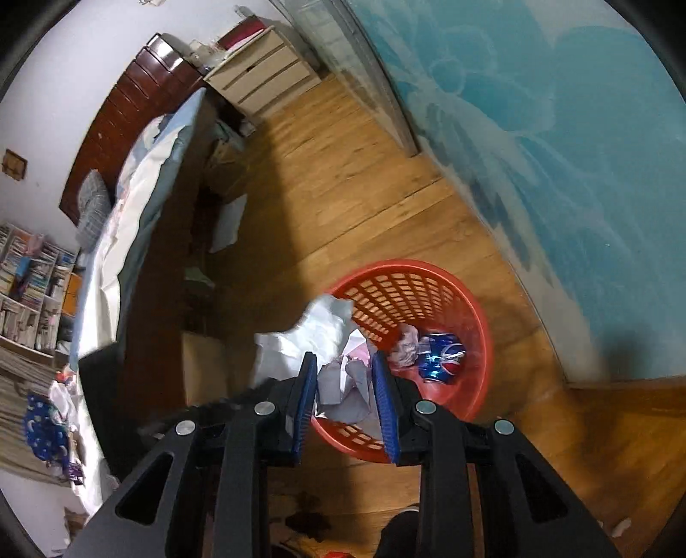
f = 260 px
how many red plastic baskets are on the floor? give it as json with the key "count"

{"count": 1}

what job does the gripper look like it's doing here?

putting trash in a basket

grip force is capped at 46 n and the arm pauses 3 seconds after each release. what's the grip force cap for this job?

the grip force is capped at 46 n.

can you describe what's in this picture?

a black gripper with blue-lined fingers is over a red plastic basket holding crumpled scraps and a blue can, on a wooden floor in a bedroom with a bed, a bookshelf and a set of drawers.

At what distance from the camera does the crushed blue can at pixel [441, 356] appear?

Somewhere near 47 centimetres.

